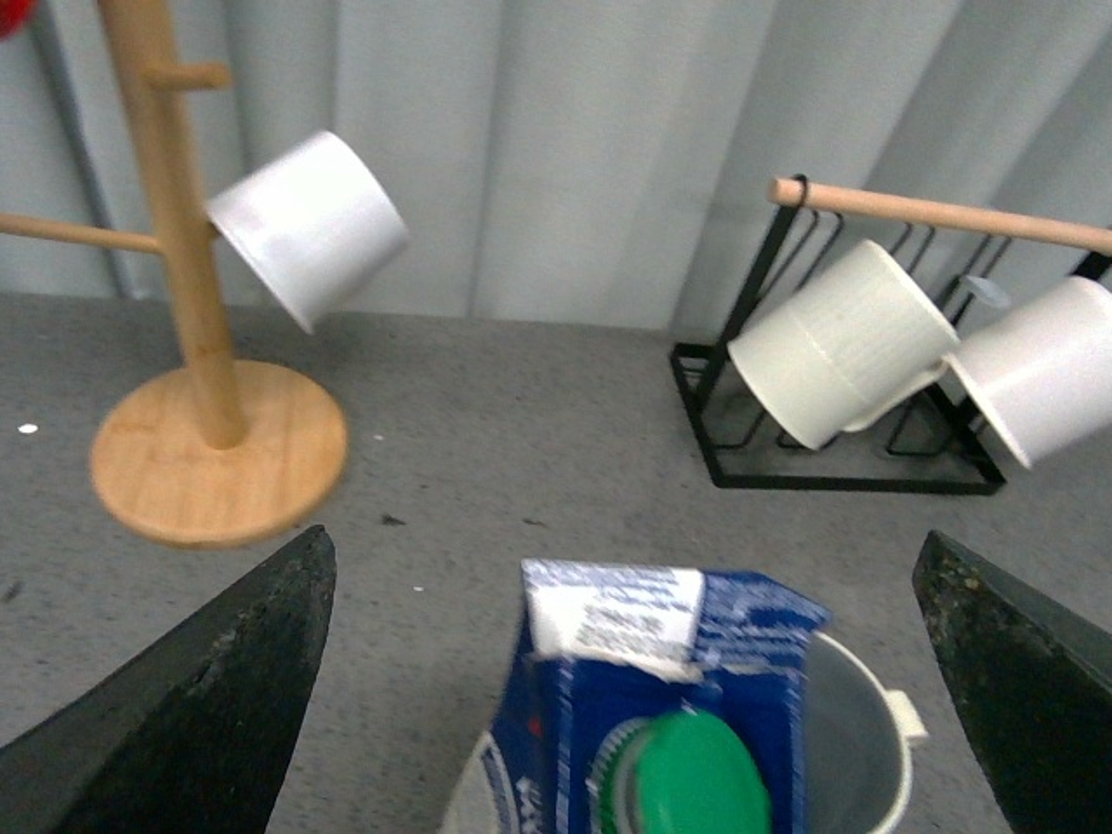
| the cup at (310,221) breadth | 2.6 inches |
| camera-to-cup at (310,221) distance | 11.7 inches |
